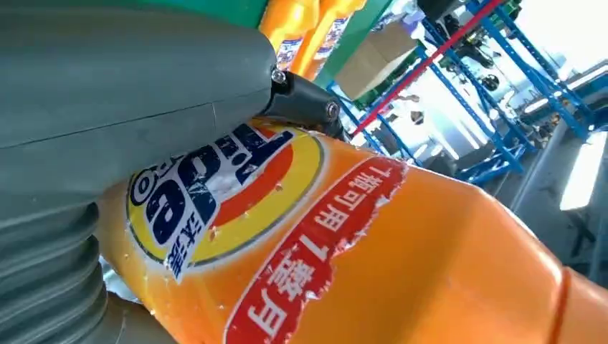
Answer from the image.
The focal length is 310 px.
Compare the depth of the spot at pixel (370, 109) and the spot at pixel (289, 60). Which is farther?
the spot at pixel (370, 109)
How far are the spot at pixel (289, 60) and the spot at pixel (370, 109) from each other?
2.66 m
